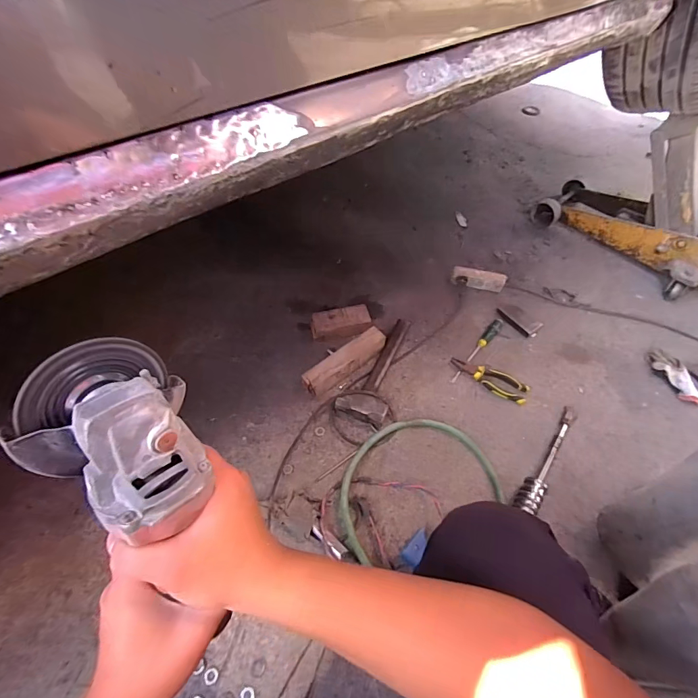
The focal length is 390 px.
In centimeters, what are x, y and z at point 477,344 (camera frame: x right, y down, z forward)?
(33.9, -1.4, 100.3)

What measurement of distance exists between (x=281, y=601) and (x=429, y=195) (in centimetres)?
138.3

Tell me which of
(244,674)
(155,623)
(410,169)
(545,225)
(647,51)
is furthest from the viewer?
(410,169)

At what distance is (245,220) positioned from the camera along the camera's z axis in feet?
3.966

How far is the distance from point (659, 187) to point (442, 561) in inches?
49.16

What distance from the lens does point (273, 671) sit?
631 millimetres

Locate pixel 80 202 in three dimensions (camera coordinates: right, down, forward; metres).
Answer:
(-0.183, -0.100, 0.266)

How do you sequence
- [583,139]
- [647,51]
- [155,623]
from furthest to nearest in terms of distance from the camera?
[583,139]
[647,51]
[155,623]

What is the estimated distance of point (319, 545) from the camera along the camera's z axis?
734 mm

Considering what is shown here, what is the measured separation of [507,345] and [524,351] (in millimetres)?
46

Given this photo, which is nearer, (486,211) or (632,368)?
(632,368)

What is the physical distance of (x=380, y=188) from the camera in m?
1.403

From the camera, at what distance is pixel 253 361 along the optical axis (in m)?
0.961

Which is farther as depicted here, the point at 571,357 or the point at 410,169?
the point at 410,169

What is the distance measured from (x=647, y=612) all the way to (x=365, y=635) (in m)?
0.341

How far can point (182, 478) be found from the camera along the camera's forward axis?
0.850 ft

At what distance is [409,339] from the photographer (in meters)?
1.018

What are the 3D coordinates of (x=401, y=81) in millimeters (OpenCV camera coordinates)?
(54, -273, 385)

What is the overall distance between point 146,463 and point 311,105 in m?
0.321

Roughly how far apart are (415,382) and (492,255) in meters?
0.568

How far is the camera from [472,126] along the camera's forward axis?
1709mm

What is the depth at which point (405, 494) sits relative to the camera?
2.604ft
